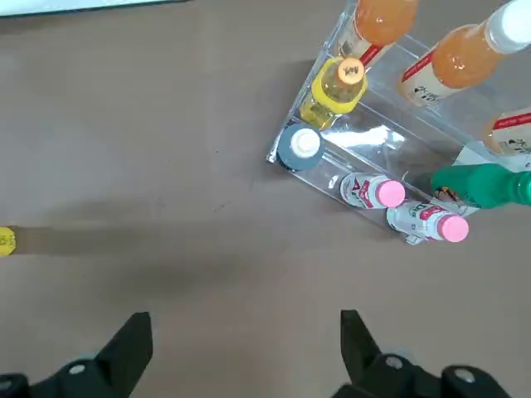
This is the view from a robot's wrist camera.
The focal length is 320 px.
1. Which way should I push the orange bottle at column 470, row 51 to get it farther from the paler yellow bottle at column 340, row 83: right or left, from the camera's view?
right
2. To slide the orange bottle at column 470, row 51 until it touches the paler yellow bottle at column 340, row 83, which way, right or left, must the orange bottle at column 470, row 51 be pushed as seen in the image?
left
